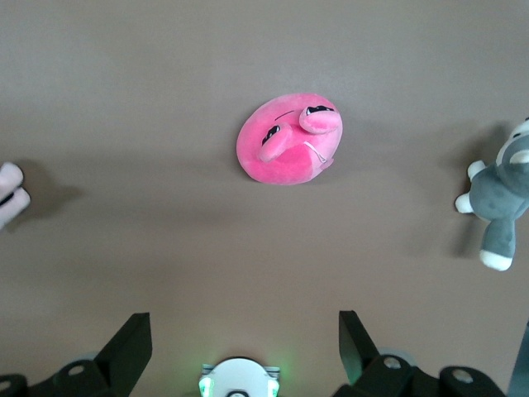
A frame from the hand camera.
Query: Ignore everything else; how wide is the toy at (289, 140) (cm)? Format: JSON
Result: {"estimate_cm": 18.2}
Query: Estimate how far from the lens the toy at (289, 140) is. Answer in cm. Format: JSON
Result: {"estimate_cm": 51.8}
Query: What distance separates the toy at (289, 140) from the dog plush at (15, 200) (cm)? Format: JSON
Result: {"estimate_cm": 54.2}
Query: Where along the depth axis is the dog plush at (15, 200), counting from the camera (cm)? Format: JSON
Result: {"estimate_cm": 61.4}
